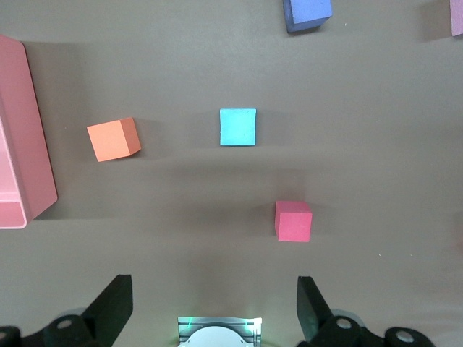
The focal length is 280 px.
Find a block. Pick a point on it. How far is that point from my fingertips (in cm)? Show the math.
Where the fingertips would meet: pixel (216, 282), depth ≈ 16.4 cm
Block: pixel (114, 140), depth ≈ 47.1 cm
Forward = object depth − fingertip depth = 47.1 − 16.4 = 30.7 cm
Right of the fingertips ≈ -19.1 cm
Down from the fingertips ≈ -12.3 cm
Total distance = √(forward² + right² + down²) = √(30.7² + (-19.1)² + (-12.3)²) = 38.2 cm
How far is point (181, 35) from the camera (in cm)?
48.3
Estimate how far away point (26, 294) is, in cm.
63.2
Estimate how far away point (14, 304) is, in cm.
64.0
